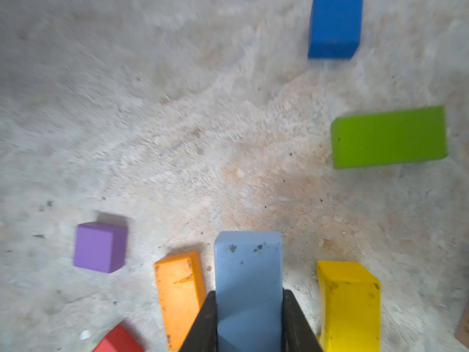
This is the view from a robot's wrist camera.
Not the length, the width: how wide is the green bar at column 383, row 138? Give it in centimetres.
2.9 centimetres

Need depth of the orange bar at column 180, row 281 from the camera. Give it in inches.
5.4 inches

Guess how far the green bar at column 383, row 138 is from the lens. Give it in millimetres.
119 millimetres

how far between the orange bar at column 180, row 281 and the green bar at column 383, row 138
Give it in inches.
6.2 inches

